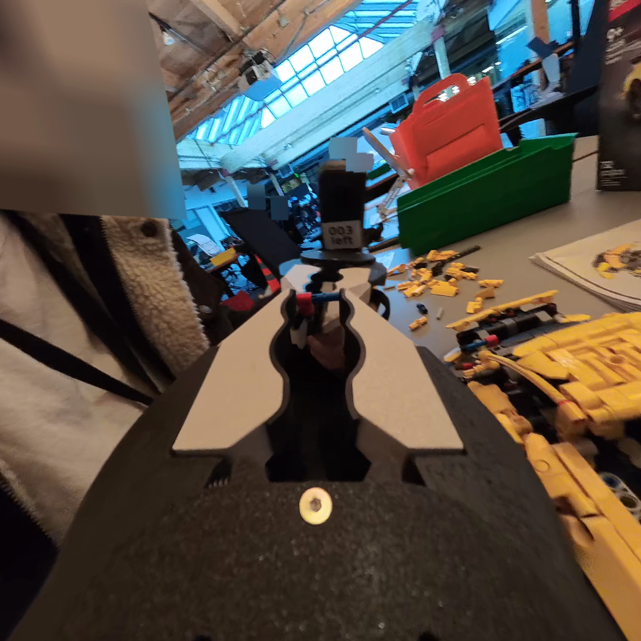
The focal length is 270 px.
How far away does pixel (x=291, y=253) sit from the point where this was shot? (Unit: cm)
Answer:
around 143.5 cm
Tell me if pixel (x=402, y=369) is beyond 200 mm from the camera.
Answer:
nope
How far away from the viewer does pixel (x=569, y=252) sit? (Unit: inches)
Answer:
around 13.1 in
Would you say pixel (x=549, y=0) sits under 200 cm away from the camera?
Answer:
nope
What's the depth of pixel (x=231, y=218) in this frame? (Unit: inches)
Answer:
around 43.7 in
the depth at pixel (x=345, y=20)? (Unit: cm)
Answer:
around 479.2 cm
